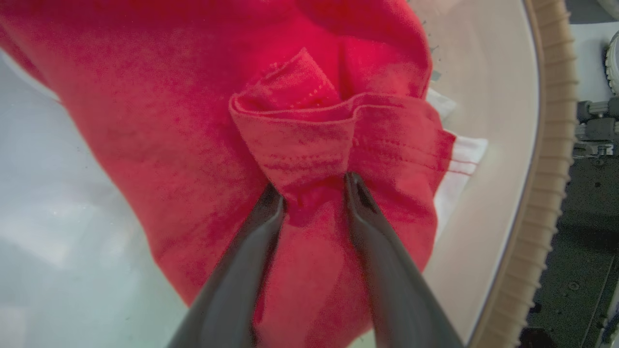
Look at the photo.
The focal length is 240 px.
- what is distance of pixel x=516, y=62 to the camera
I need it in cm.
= 9.5
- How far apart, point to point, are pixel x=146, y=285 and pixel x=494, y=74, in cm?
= 20.3
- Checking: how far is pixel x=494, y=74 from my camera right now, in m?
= 0.102
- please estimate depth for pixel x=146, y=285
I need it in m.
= 0.124
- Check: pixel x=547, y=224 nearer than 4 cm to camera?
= no
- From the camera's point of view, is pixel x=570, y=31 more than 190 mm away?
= no
